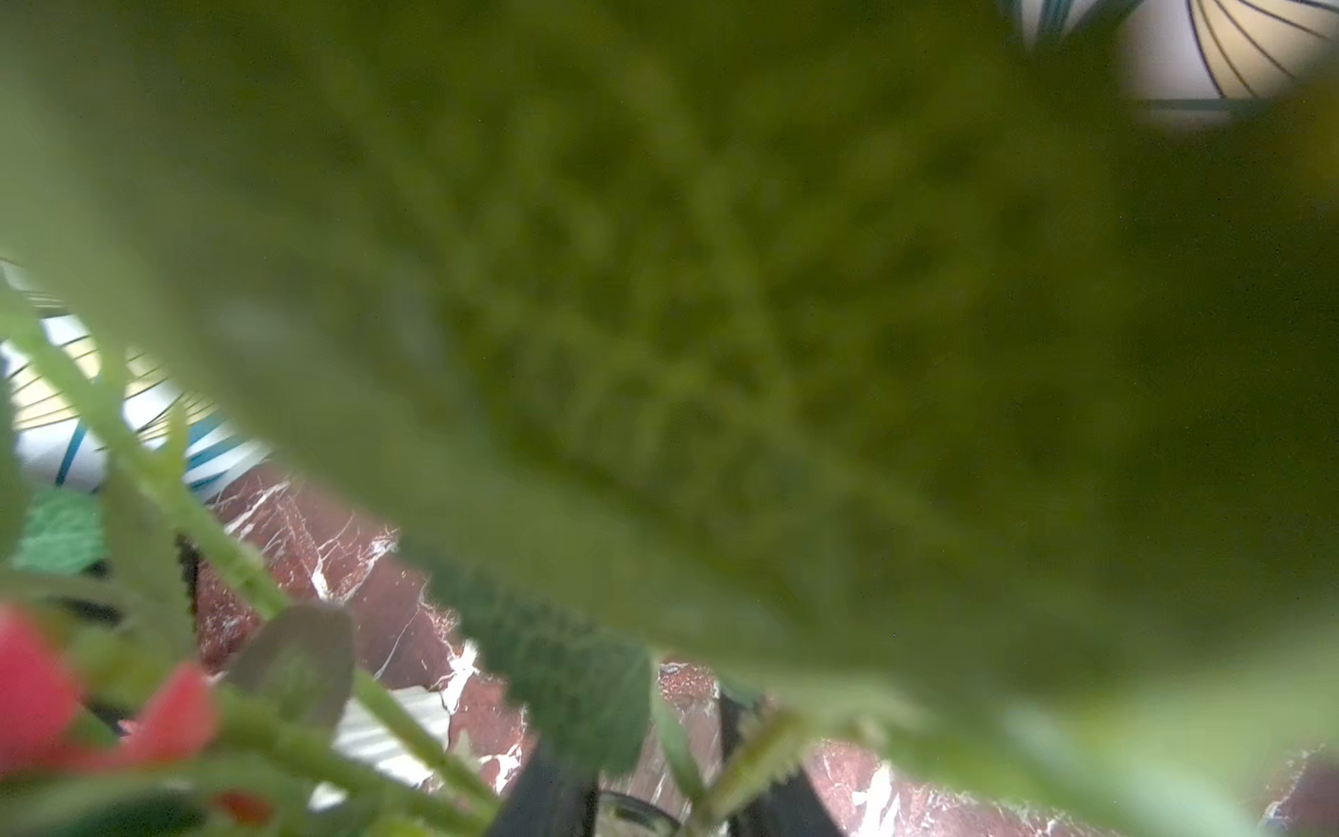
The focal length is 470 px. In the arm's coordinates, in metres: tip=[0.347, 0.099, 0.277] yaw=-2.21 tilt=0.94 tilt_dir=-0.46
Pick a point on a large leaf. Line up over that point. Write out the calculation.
Large leaf: pixel (574, 669)
Spot straight below the gripper: (753, 667)
Offset right in the picture ≈ 0.000 m
Offset up in the picture ≈ 0.002 m
Picture right, in the arm's axes = (cos(yaw), sin(yaw)) = (cos(-2.21), sin(-2.21)) = (-0.597, -0.803)
Picture up, in the arm's axes = (-sin(yaw), cos(yaw)) = (0.803, -0.597)
Move = offset right · picture right + offset up · picture up = 0.000 · (-0.597, -0.803) + 0.002 · (0.803, -0.597) = (0.002, -0.001) m
Target = tip + move = (0.347, 0.099) + (0.002, -0.001) = (0.349, 0.098) m
Length of the move = √(0.002² + (-0.001)²) = 0.002 m
Lined up already (within 0.02 m)? 0.002 < 0.02, so yes
